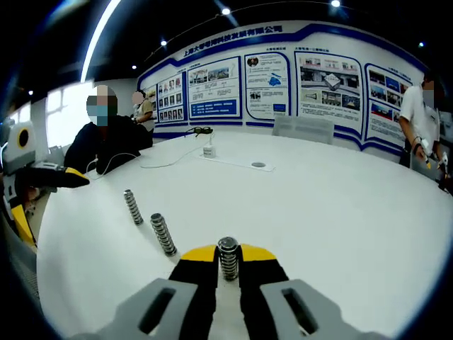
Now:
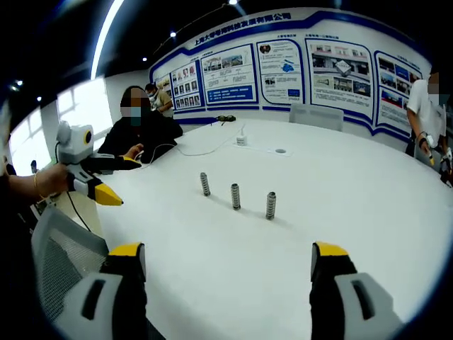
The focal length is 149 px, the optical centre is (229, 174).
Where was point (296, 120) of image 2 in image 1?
[280, 133]
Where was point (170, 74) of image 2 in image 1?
[156, 85]
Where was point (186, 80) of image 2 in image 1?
[171, 92]
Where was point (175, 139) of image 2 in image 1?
[141, 151]
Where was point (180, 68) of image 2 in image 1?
[167, 79]
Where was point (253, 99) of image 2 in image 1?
[237, 114]
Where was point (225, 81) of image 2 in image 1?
[209, 94]
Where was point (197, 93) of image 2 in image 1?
[181, 106]
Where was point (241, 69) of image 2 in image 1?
[226, 82]
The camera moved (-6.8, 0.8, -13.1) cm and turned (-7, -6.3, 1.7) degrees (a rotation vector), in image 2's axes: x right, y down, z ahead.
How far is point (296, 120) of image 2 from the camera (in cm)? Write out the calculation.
Same point in image 1: (280, 133)
Lens distortion: too large to triangulate
Estimated depth ~ 101.3 cm
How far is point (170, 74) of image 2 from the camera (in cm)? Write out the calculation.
Same point in image 1: (156, 85)
Lens distortion: too large to triangulate
Estimated depth ~ 299.9 cm
